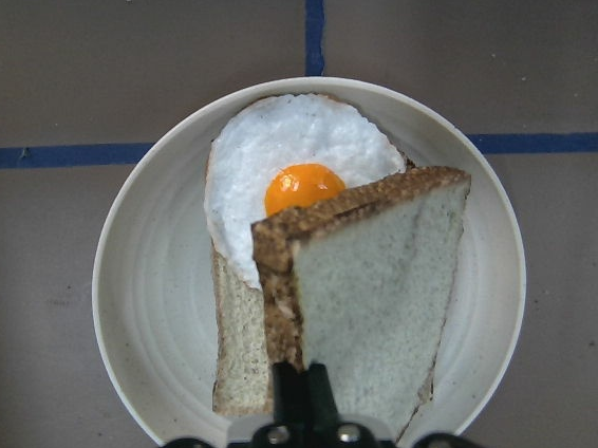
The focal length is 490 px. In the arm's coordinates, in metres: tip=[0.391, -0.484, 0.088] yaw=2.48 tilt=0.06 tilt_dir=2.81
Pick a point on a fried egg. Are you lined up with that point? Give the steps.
Fried egg: pixel (292, 170)
Going straight down, the gripper lands at: (276, 312)
Error right in the picture ≈ 0.006 m
Error up in the picture ≈ 0.072 m
Picture right, in the arm's axes = (cos(yaw), sin(yaw)) = (cos(2.48), sin(2.48)) = (-0.789, 0.614)
Picture up, in the arm's axes = (-sin(yaw), cos(yaw)) = (-0.614, -0.789)
Move = error right × picture right + error up × picture up = 0.006 × (-0.789, 0.614) + 0.072 × (-0.614, -0.789) = (-0.049, -0.053) m
Goal = tip + move = (0.391, -0.484) + (-0.049, -0.053) = (0.342, -0.537) m
Length of the move = √((-0.049)² + (-0.053)²) = 0.072 m
Lined up (within 0.02 m)? 0.072 ≥ 0.02, so no
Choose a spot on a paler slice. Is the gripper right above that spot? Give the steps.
Paler slice: pixel (239, 366)
Going straight down, the gripper lands at: (276, 312)
Error right in the picture ≈ -0.020 m
Error up in the picture ≈ -0.020 m
Picture right, in the arm's axes = (cos(yaw), sin(yaw)) = (cos(2.48), sin(2.48)) = (-0.789, 0.614)
Picture up, in the arm's axes = (-sin(yaw), cos(yaw)) = (-0.614, -0.789)
Move = error right × picture right + error up × picture up = -0.020 × (-0.789, 0.614) + (-0.020) × (-0.614, -0.789) = (0.028, 0.004) m
Goal = tip + move = (0.391, -0.484) + (0.028, 0.004) = (0.419, -0.480) m
Length of the move = √(0.028² + 0.004²) = 0.028 m
Lined up (within 0.02 m)? 0.028 ≥ 0.02, so no
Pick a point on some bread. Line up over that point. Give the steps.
Bread: pixel (377, 280)
Going straight down, the gripper lands at: (276, 312)
Error right in the picture ≈ 0.025 m
Error up in the picture ≈ 0.038 m
Picture right, in the arm's axes = (cos(yaw), sin(yaw)) = (cos(2.48), sin(2.48)) = (-0.789, 0.614)
Picture up, in the arm's axes = (-sin(yaw), cos(yaw)) = (-0.614, -0.789)
Move = error right × picture right + error up × picture up = 0.025 × (-0.789, 0.614) + 0.038 × (-0.614, -0.789) = (-0.043, -0.015) m
Goal = tip + move = (0.391, -0.484) + (-0.043, -0.015) = (0.348, -0.499) m
Length of the move = √((-0.043)² + (-0.015)²) = 0.046 m
Lined up before the move (within 0.02 m)? 0.046 ≥ 0.02, so no
